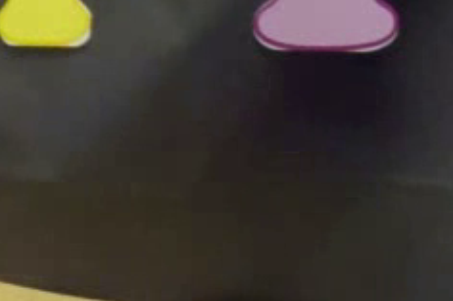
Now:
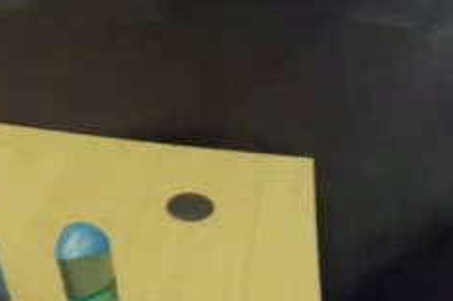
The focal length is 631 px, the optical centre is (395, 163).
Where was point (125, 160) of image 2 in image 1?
out of view
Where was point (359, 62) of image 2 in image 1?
[403, 223]
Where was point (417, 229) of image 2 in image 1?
out of view
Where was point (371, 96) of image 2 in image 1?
[416, 256]
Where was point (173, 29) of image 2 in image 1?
[214, 201]
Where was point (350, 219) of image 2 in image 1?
out of view
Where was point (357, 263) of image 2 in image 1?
out of view
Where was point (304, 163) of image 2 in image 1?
out of view
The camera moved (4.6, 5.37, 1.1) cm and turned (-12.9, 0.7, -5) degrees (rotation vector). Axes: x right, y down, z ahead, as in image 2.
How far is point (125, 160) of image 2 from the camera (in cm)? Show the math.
In image 1: out of view, so can't triangulate
Estimated depth ≈ 77.6 cm
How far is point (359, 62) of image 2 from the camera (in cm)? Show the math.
In image 1: (403, 223)
Lens distortion: too large to triangulate
Estimated depth ≈ 81.3 cm
